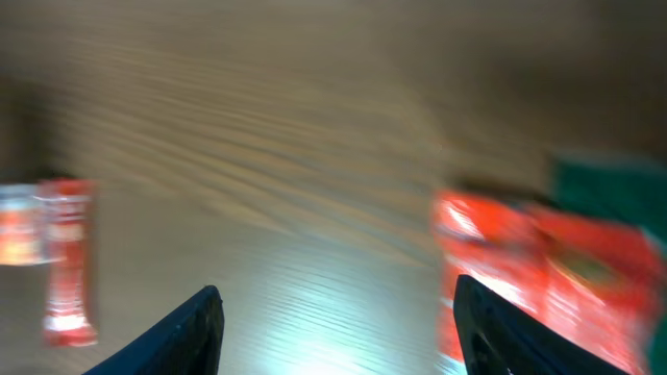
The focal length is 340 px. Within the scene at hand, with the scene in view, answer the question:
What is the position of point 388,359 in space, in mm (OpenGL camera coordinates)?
(42, -127, -246)

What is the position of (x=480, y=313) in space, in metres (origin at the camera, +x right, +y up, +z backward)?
(0.033, -0.028, -0.074)

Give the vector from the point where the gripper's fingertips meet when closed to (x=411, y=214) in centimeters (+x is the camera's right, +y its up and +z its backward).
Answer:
(5.9, 1.4, -15.2)

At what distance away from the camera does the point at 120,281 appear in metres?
0.316

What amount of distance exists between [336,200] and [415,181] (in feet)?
0.201

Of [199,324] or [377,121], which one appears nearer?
[199,324]

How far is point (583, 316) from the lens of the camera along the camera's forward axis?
17.4 centimetres

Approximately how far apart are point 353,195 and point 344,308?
8.7 cm

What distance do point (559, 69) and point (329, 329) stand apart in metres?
0.246

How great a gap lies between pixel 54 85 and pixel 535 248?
0.460 meters

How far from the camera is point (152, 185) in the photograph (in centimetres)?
31.0

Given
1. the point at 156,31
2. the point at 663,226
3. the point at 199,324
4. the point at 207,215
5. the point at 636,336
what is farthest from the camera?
the point at 156,31

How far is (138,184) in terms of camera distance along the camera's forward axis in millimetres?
315

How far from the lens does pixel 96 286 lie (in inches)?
12.73

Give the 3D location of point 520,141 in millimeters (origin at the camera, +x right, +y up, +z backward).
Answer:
(130, 31, -229)

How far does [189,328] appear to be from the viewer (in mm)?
72

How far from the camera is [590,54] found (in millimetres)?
221

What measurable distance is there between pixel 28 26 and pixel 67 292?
291mm

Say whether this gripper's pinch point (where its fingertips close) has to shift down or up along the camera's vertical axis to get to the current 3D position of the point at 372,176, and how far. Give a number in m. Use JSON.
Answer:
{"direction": "up", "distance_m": 0.042}

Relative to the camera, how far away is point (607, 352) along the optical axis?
0.169m

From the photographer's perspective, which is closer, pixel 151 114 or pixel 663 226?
pixel 663 226

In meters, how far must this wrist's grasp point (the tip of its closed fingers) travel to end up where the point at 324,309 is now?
0.177

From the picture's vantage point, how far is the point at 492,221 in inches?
8.26

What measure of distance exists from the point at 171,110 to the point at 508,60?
28.1 centimetres

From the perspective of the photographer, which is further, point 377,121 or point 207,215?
point 207,215

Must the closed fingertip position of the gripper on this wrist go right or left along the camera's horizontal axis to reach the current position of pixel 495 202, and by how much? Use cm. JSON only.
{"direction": "right", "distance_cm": 10.6}

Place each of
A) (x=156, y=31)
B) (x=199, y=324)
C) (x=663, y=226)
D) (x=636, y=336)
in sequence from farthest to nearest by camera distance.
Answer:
(x=156, y=31) > (x=663, y=226) > (x=636, y=336) > (x=199, y=324)
